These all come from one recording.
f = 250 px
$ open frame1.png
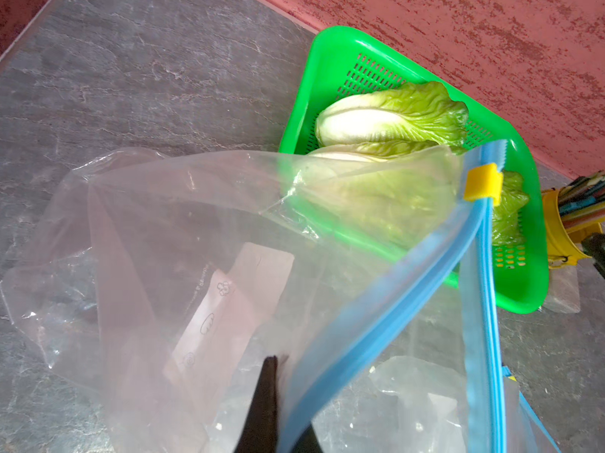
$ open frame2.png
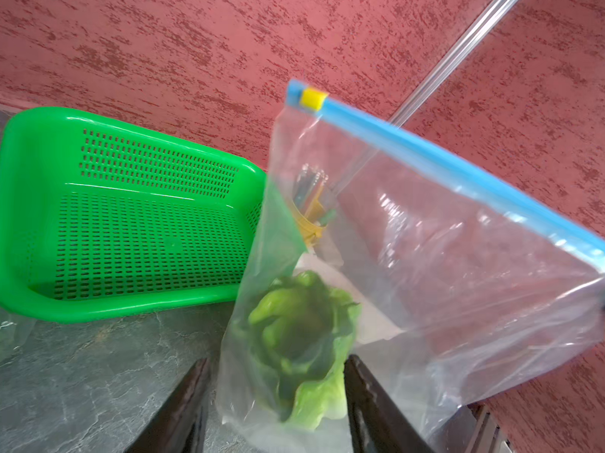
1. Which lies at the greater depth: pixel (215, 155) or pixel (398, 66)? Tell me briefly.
Pixel (398, 66) is further away.
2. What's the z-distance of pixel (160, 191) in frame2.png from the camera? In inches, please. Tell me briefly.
Its depth is about 16.5 in.
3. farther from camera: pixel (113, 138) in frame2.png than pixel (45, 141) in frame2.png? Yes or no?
yes
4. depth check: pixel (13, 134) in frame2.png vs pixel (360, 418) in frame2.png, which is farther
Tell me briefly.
Pixel (13, 134) in frame2.png is the more distant one.
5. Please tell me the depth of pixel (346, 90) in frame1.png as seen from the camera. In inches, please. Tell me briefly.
Around 15.3 in.
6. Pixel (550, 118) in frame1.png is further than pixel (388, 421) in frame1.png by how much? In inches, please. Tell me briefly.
by 9.2 in
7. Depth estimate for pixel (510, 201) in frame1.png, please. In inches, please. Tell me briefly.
Around 14.0 in.
